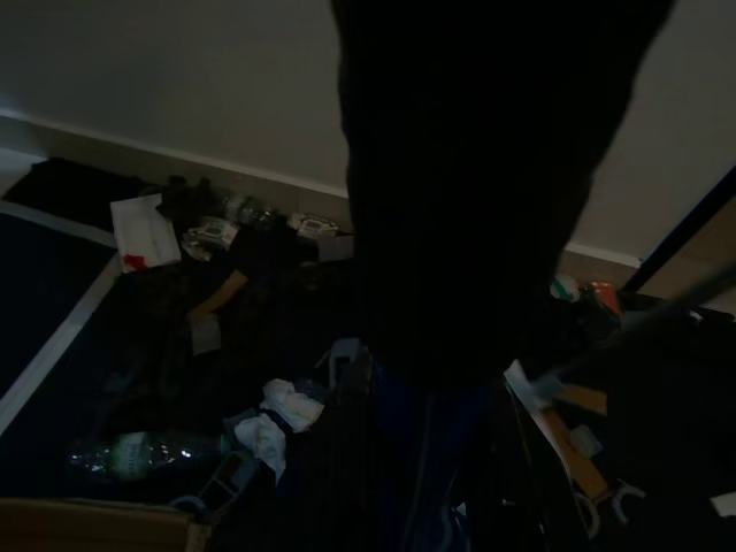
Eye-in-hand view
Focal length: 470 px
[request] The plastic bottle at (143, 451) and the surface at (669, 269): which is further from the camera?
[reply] The surface at (669, 269).
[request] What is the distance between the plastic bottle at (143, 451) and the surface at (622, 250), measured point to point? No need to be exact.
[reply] Around 33 in.
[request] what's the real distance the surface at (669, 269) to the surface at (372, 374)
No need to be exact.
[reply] Around 37 in.
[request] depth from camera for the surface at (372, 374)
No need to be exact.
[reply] Around 3 in.
